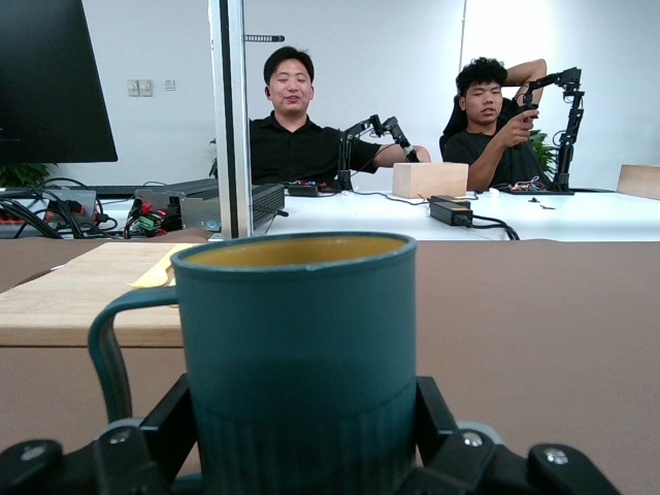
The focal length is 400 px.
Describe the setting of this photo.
It is an indoor workspace with tables, electronics and robot arms in front of a plain white wall.

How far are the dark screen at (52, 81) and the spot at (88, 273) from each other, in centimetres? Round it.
Best guess: 77 centimetres.

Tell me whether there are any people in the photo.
Yes, two people are sitting in the background.

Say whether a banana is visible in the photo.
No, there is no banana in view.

